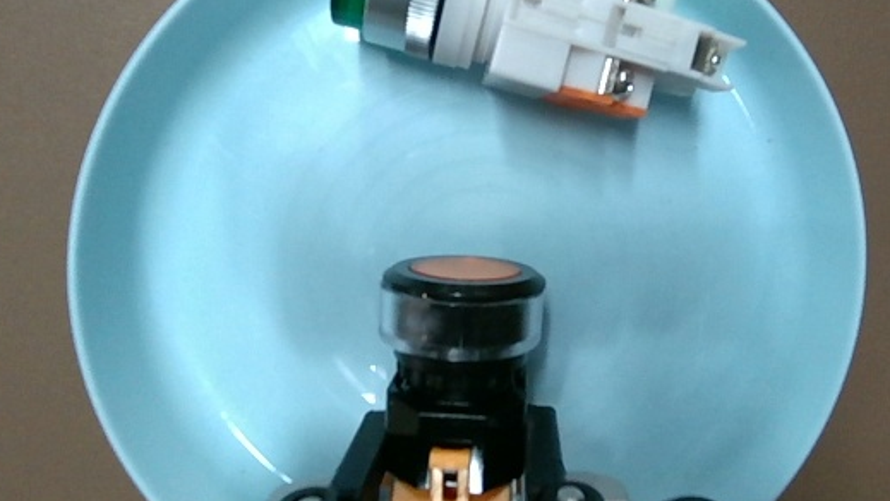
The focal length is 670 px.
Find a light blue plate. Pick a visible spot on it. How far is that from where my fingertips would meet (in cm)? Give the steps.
Where the fingertips would meet: pixel (459, 447), depth: about 16.4 cm
Light blue plate: pixel (273, 158), depth: about 16.0 cm
Forward = object depth - fingertip depth = 16.0 - 16.4 = -0.4 cm
Right of the fingertips: about -4.5 cm
Down from the fingertips: about -7.1 cm
Distance = sqrt(forward^2 + right^2 + down^2) = sqrt((-0.4)^2 + (-4.5)^2 + (-7.1)^2) = 8.4 cm
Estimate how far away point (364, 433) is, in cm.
14.6
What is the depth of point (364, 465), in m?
0.13
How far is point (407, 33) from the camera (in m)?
0.14
